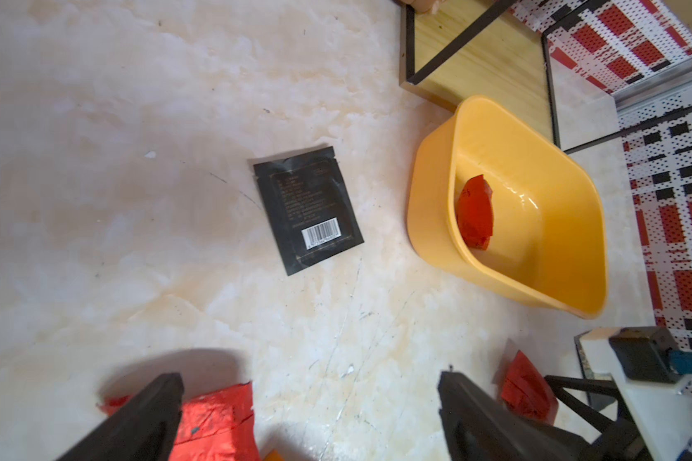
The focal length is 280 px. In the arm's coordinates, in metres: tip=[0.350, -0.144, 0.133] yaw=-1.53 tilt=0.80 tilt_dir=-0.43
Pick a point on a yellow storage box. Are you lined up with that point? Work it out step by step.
Yellow storage box: pixel (435, 166)
Where the gripper would land, going straight down: (237, 340)
Gap right in the picture ≈ 0.159 m
Gap up in the picture ≈ 0.135 m
Picture right, in the arm's axes = (cos(yaw), sin(yaw)) = (cos(-1.53), sin(-1.53)) = (0.041, -0.999)
Picture up, in the arm's axes = (-sin(yaw), cos(yaw)) = (0.999, 0.041)
Move = gap right × picture right + gap up × picture up = 0.159 × (0.041, -0.999) + 0.135 × (0.999, 0.041) = (0.141, -0.153) m
Target = tip + move = (0.350, -0.144) + (0.141, -0.153) = (0.491, -0.297) m
Length of the move = √(0.141² + (-0.153)²) = 0.208 m
Lined up (within 0.02 m)? 0.208 ≥ 0.02, so no
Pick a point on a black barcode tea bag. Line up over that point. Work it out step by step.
Black barcode tea bag: pixel (307, 209)
Where the gripper would land, going straight down: (237, 340)
Gap right in the picture ≈ 0.052 m
Gap up in the picture ≈ 0.097 m
Picture right, in the arm's axes = (cos(yaw), sin(yaw)) = (cos(-1.53), sin(-1.53)) = (0.041, -0.999)
Picture up, in the arm's axes = (-sin(yaw), cos(yaw)) = (0.999, 0.041)
Move = gap right × picture right + gap up × picture up = 0.052 × (0.041, -0.999) + 0.097 × (0.999, 0.041) = (0.099, -0.048) m
Target = tip + move = (0.350, -0.144) + (0.099, -0.048) = (0.449, -0.192) m
Length of the move = √(0.099² + (-0.048)²) = 0.110 m
Lined up already (within 0.02 m)? 0.110 ≥ 0.02, so no
